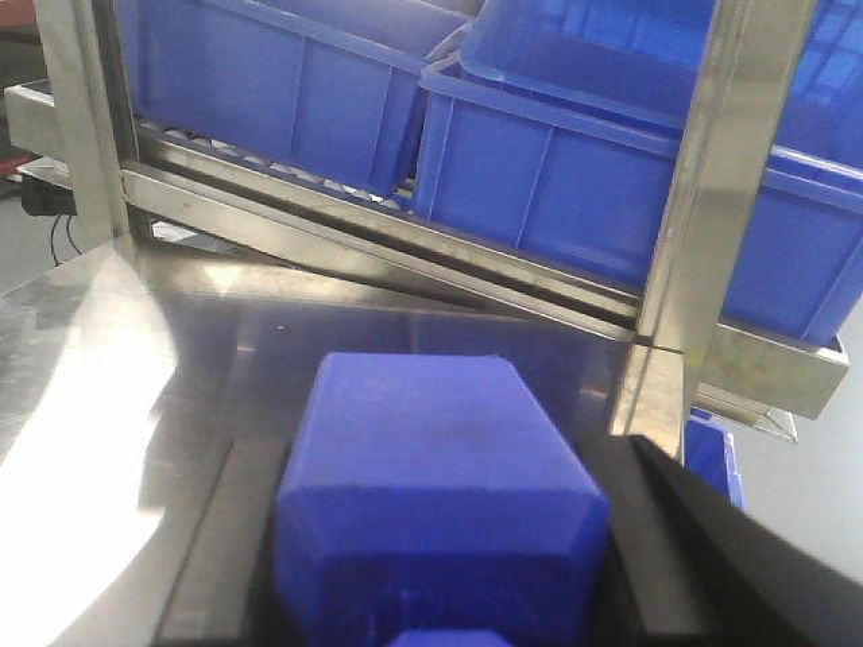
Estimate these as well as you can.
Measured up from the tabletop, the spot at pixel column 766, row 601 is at 263 mm.
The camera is 319 mm above the tabletop.
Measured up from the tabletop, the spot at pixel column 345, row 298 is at 0 mm.
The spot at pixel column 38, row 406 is 0 mm above the tabletop.
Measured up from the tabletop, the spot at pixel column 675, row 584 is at 254 mm.
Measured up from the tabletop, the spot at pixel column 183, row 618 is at 254 mm.
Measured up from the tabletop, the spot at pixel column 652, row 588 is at 255 mm.
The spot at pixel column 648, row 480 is 250 mm above the tabletop.
